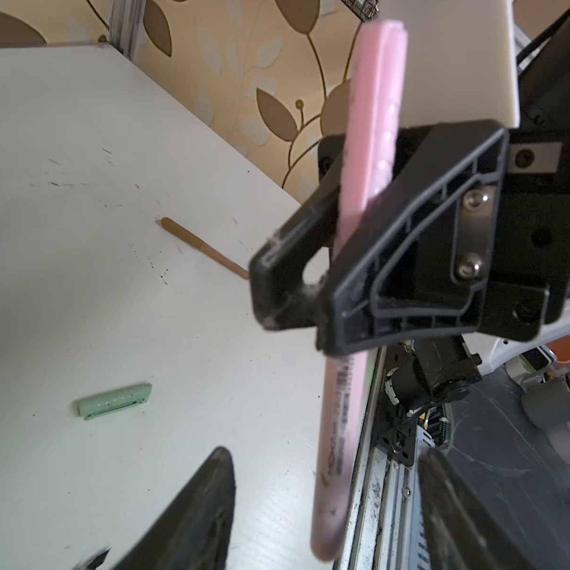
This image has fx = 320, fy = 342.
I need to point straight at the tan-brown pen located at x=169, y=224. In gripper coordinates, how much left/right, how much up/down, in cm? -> left: 21.3 and down: 4.0
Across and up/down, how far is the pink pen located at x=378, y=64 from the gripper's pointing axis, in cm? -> right: 1.3 and up: 9.7
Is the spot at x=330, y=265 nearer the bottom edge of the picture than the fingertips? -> no
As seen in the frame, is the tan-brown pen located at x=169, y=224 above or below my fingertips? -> above
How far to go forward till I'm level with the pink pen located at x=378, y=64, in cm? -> 2.6
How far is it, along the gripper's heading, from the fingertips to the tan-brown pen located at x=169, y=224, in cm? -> 36.5
